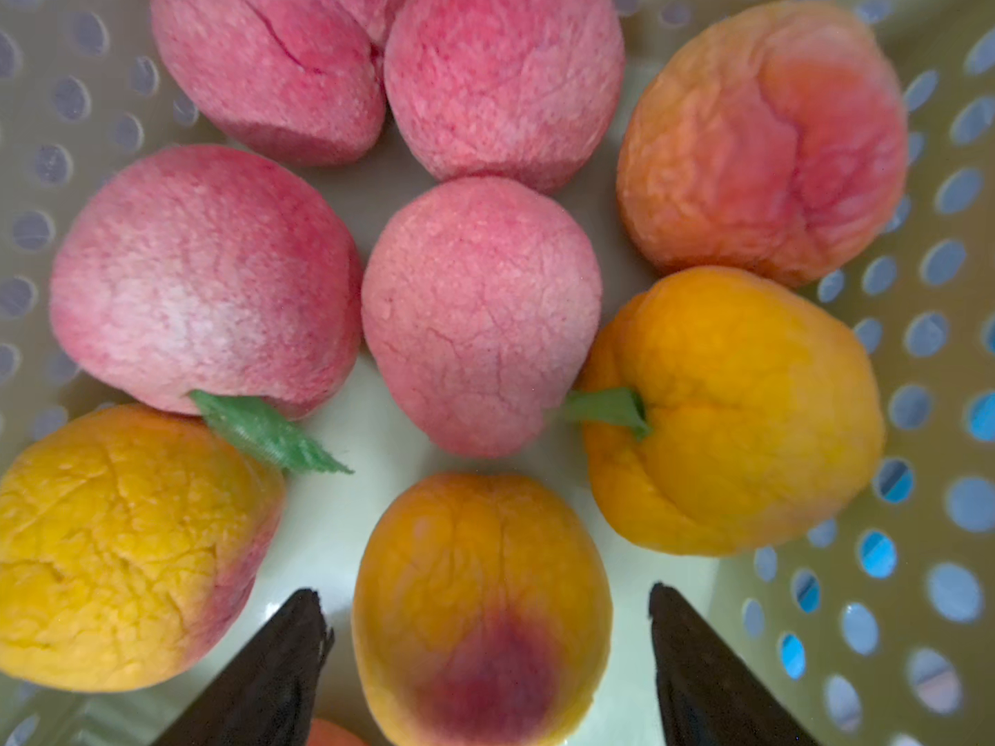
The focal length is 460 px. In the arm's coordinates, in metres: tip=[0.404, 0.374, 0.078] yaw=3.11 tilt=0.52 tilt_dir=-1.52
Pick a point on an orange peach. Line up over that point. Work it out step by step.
Orange peach: pixel (473, 542)
Where the gripper would land: (487, 615)
Gap right in the image ≈ -0.003 m
Gap up in the image ≈ 0.012 m
Image right, in the arm's axes = (cos(yaw), sin(yaw)) = (cos(3.11), sin(3.11)) = (-1.000, 0.032)
Image up, in the arm's axes = (-sin(yaw), cos(yaw)) = (-0.032, -1.000)
Move = gap right · image right + gap up · image up = -0.003 · (-1.000, 0.032) + 0.012 · (-0.032, -1.000) = (0.003, -0.012) m
Goal = tip + move = (0.404, 0.374) + (0.003, -0.012) = (0.407, 0.362) m
Distance to move = √(0.003² + (-0.012)²) = 0.012 m
Lined up before moving (within 0.02 m)? 0.012 < 0.02, so yes
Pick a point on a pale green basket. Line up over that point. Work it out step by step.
Pale green basket: pixel (983, 305)
Where the gripper would land: (487, 615)
Gap right in the image ≈ 0.091 m
Gap up in the image ≈ 0.058 m
Image right, in the arm's axes = (cos(yaw), sin(yaw)) = (cos(3.11), sin(3.11)) = (-1.000, 0.032)
Image up, in the arm's axes = (-sin(yaw), cos(yaw)) = (-0.032, -1.000)
Move = gap right · image right + gap up · image up = 0.091 · (-1.000, 0.032) + 0.058 · (-0.032, -1.000) = (-0.093, -0.055) m
Goal = tip + move = (0.404, 0.374) + (-0.093, -0.055) = (0.311, 0.319) m
Distance to move = √((-0.093)² + (-0.055)²) = 0.108 m
Lined up before moving (within 0.02 m)? 0.108 ≥ 0.02, so no
